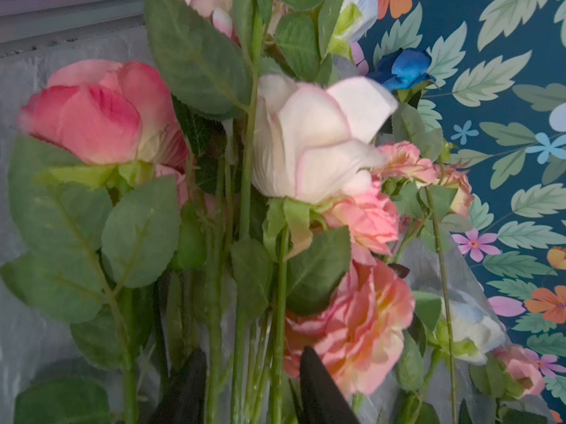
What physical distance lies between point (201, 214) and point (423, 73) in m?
0.303

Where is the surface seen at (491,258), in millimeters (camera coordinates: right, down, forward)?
(319, 67, 445)

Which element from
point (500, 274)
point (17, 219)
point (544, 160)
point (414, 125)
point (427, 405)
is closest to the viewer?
point (17, 219)

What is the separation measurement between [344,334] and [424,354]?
7.75 inches

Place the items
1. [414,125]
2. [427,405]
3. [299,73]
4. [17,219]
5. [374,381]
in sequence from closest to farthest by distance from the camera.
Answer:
[17,219] < [374,381] < [299,73] < [427,405] < [414,125]

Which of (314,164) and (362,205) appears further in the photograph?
(362,205)

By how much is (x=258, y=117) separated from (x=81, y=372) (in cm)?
14.3

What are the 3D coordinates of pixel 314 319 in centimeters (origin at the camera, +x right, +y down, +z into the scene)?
(1.5, 4.9, 13.3)

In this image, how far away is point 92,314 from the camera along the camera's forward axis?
0.364ft

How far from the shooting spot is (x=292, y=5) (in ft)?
0.505

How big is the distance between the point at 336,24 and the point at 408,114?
0.146 m

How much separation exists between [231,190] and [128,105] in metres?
0.060

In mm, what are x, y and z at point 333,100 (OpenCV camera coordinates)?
(20, -44, 113)

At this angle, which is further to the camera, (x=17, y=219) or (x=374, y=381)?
(x=374, y=381)

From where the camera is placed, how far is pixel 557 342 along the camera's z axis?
0.460m

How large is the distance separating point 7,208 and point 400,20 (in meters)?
0.426

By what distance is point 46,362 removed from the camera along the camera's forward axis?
113 mm

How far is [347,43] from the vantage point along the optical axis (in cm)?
22.8

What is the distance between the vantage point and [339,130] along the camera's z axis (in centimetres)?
11.5

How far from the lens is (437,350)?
0.285m

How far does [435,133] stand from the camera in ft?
1.022

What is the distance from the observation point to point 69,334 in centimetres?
12.0

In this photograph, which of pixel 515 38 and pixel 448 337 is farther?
pixel 515 38
